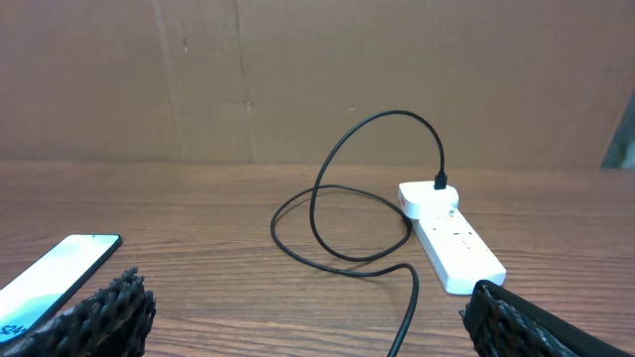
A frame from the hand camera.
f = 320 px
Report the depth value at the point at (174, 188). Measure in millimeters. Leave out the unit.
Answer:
558
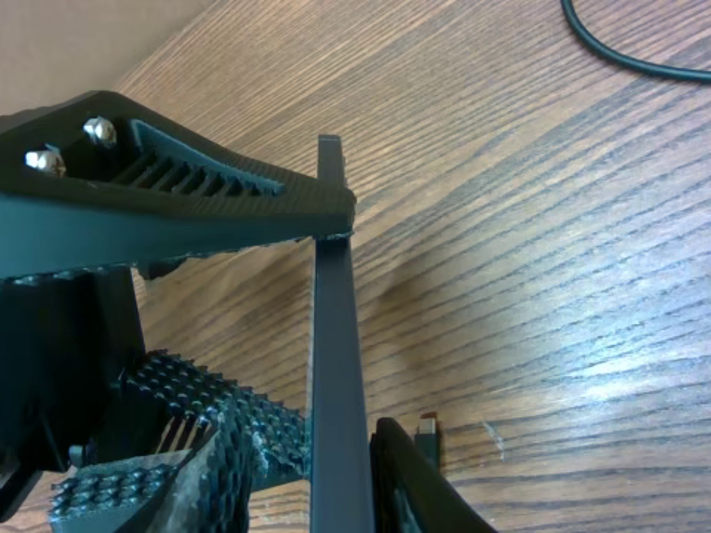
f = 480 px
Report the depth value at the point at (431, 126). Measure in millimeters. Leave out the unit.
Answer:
270
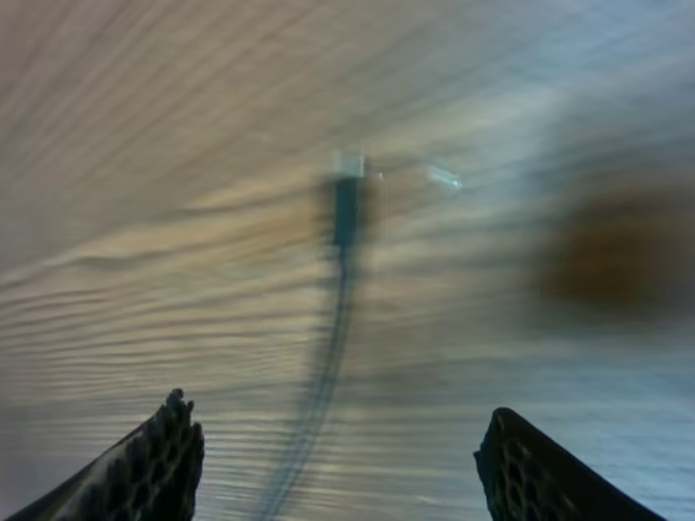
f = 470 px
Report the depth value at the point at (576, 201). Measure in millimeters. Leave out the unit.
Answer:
115
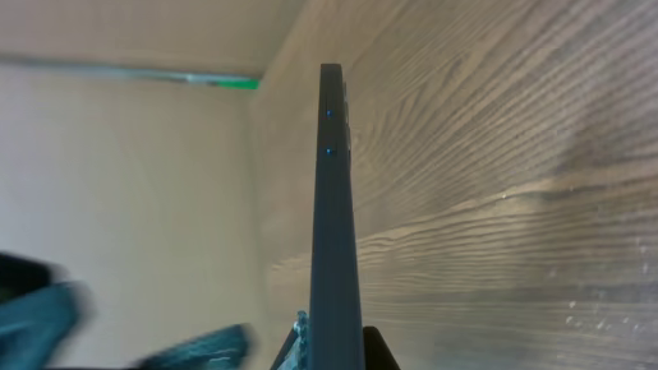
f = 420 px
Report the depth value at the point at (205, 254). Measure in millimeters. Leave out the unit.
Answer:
892
